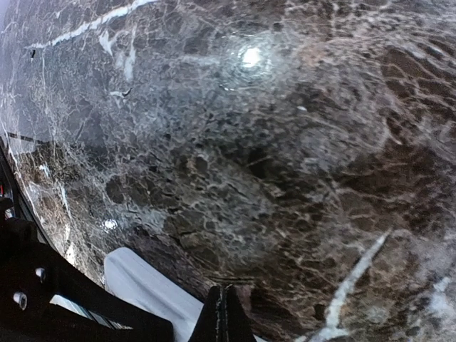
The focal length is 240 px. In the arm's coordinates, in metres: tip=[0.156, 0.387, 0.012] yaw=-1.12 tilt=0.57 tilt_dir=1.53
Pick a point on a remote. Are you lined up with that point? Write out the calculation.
Remote: pixel (143, 284)
Going straight down, the gripper lands at: (226, 290)
Gap right in the picture ≈ -0.040 m
Gap up in the picture ≈ -0.007 m (measured parallel to the ground, though from here the point appears above the landing spot)
Picture right, in the arm's axes = (cos(yaw), sin(yaw)) = (cos(-1.12), sin(-1.12)) = (0.436, -0.900)
Picture up, in the arm's axes = (-sin(yaw), cos(yaw)) = (0.900, 0.436)
Move = gap right × picture right + gap up × picture up = -0.040 × (0.436, -0.900) + (-0.007) × (0.900, 0.436) = (-0.024, 0.033) m
New position = tip + move = (0.156, 0.387) + (-0.024, 0.033) = (0.132, 0.420) m
Length of the move = √((-0.024)² + 0.033²) = 0.041 m
Lined up (within 0.02 m)? 0.041 ≥ 0.02, so no
